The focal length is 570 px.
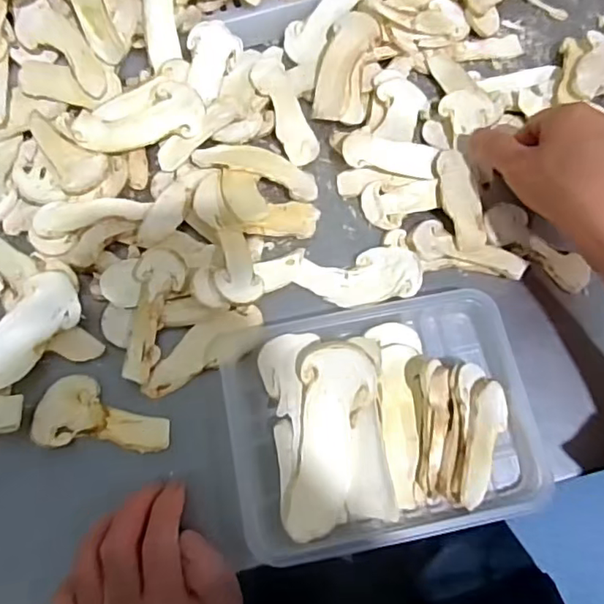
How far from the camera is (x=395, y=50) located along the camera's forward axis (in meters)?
0.433

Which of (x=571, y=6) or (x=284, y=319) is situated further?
(x=571, y=6)

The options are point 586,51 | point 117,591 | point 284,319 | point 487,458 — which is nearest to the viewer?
point 117,591

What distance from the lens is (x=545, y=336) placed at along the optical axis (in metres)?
0.381

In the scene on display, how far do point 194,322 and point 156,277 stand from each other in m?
0.040

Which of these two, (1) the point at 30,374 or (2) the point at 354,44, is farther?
(2) the point at 354,44

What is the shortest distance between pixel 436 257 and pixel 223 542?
0.742ft

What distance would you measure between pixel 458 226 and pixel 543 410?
0.132 metres

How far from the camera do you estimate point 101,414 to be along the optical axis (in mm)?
357

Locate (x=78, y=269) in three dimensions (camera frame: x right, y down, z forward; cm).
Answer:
(-15.3, -2.2, 38.2)

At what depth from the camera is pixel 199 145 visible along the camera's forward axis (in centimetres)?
40.7

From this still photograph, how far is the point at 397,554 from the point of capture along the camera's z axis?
0.498 metres

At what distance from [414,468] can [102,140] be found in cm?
30.3

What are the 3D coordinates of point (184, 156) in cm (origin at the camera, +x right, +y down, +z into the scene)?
(-8.6, -10.7, 40.6)

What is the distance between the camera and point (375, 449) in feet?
1.116

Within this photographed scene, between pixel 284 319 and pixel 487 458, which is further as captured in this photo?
pixel 284 319

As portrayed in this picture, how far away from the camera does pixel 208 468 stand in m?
0.354

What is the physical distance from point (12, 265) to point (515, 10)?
44.5cm

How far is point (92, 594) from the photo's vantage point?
1.020 ft

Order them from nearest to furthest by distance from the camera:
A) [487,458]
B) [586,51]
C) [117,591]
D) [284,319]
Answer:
[117,591] < [487,458] < [284,319] < [586,51]

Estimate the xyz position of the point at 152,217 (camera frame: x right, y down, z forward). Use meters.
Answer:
(-0.105, -0.060, 0.392)

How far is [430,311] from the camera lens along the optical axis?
1.238 feet

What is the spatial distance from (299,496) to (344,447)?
0.127ft
